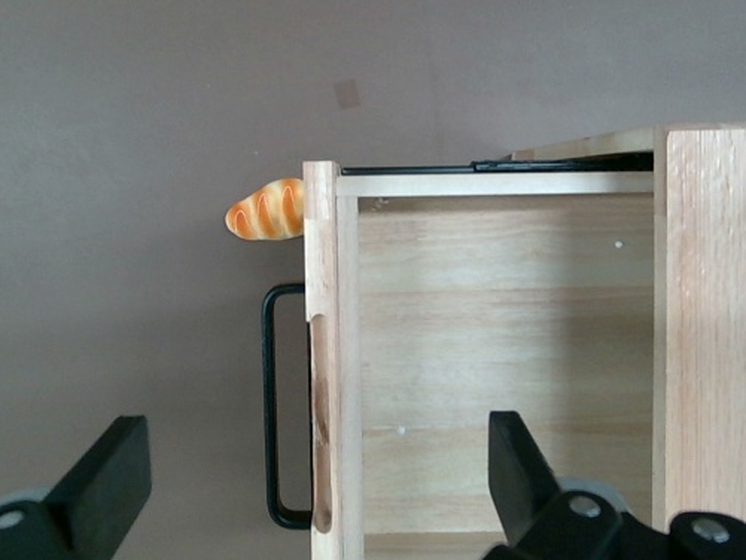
The vertical component of the black handle seen at x=291, y=519's offset from the gripper axis, in the wrist image, is twenty centimetres down.
Along the camera's viewing axis, the black handle seen at x=291, y=519 is forty centimetres out.
